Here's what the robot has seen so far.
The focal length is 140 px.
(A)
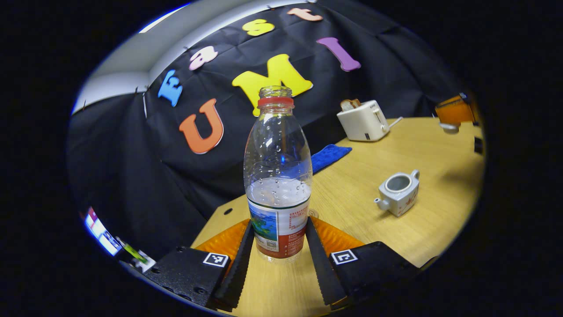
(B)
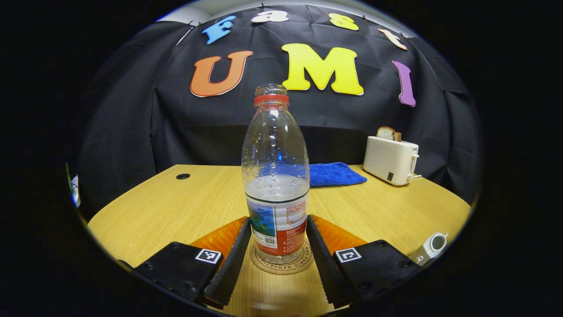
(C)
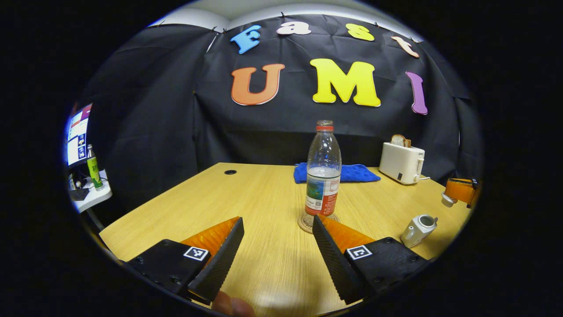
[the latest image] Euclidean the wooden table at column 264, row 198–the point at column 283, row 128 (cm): 41.2
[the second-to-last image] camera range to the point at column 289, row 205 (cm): 10.4
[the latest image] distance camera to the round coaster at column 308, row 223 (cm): 23.9
